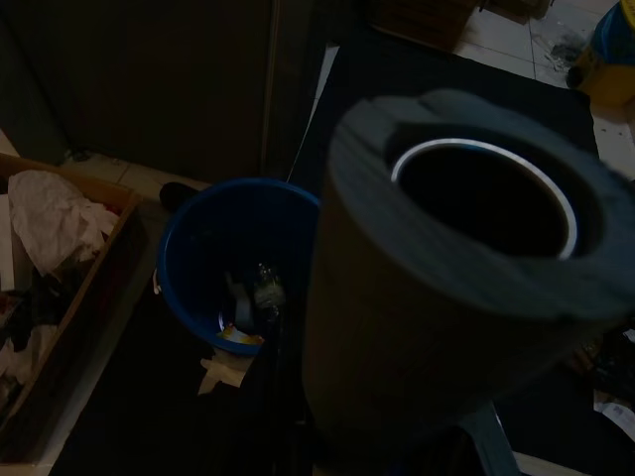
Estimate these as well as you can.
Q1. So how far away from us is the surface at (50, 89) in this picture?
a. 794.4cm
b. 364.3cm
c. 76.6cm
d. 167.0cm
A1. c.

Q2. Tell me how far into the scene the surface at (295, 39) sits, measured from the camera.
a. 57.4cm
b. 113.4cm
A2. a.

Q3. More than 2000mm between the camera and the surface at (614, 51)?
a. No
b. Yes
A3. a.

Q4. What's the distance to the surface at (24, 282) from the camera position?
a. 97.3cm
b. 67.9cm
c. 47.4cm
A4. b.

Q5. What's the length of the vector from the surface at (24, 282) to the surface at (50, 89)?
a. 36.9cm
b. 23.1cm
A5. a.

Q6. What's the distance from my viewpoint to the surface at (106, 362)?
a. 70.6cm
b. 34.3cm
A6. a.

